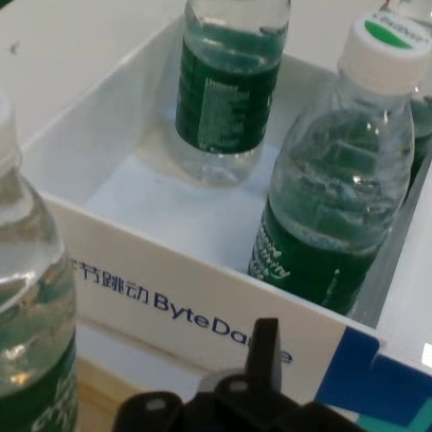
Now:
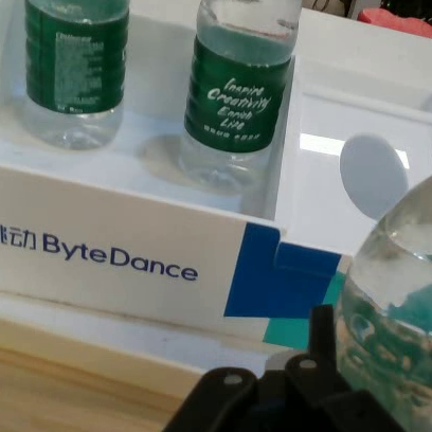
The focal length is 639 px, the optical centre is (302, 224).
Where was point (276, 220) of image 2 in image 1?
[379, 327]
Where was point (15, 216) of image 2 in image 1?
[132, 274]
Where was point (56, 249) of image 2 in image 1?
[165, 307]
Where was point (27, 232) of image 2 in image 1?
[141, 288]
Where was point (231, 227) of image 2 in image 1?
[330, 327]
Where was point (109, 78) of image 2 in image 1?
[251, 124]
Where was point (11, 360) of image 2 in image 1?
[108, 407]
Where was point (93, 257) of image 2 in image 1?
[197, 322]
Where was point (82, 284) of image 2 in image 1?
[185, 340]
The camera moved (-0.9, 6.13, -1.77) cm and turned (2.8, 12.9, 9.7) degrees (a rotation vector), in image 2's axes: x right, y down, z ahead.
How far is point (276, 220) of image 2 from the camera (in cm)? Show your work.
Same point in image 1: (379, 327)
Lens distortion: small
Corrected for the turn = (379, 327) rotated by (-2.8, -12.9, -9.7) degrees = (254, 356)
Shift in y = 356 - 220 = 136 px
Pixels from centre = 356 - 224 = 132 px
Depth = (focal length * move down - pixels from centre * move ahead) / shift = (639 * 6.13 - 132 * (-1.77)) / 136 = (3917.07 - (-233.64)) / 136 = 4150.71 / 136 = 30.5 cm
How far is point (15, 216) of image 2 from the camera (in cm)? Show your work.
Same point in image 1: (132, 274)
Lens distortion: small
Corrected for the turn = (132, 274) rotated by (-2.8, -12.9, -9.7) degrees = (-21, 355)
Shift in y = 355 - 216 = 139 px
Pixels from centre = 355 - 224 = 131 px
Depth = (focal length * move down - pixels from centre * move ahead) / shift = (639 * 6.13 - 131 * (-1.77)) / 139 = (3917.07 - (-231.87)) / 139 = 4148.94 / 139 = 29.8 cm
